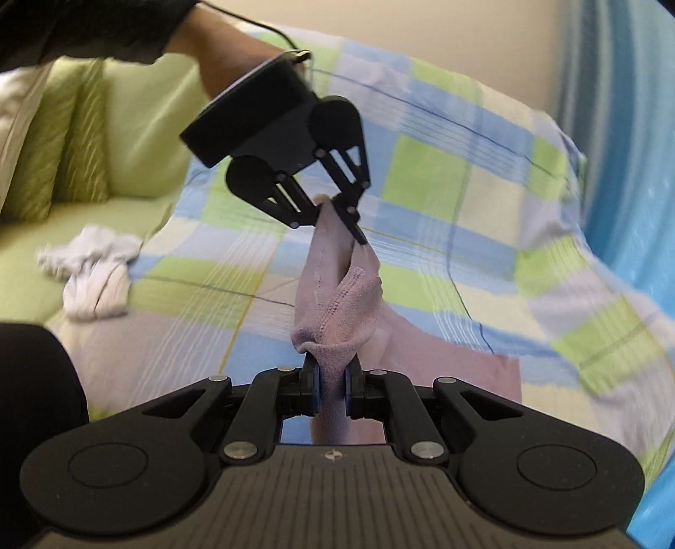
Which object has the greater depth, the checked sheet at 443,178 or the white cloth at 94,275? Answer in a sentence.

As for the checked sheet at 443,178 and the white cloth at 94,275, the farther away is the checked sheet.

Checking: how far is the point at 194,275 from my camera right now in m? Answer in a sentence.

The point at 194,275 appears at a camera distance of 0.427 meters.

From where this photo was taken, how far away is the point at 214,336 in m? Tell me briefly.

The point at 214,336 is at a depth of 0.330 meters.

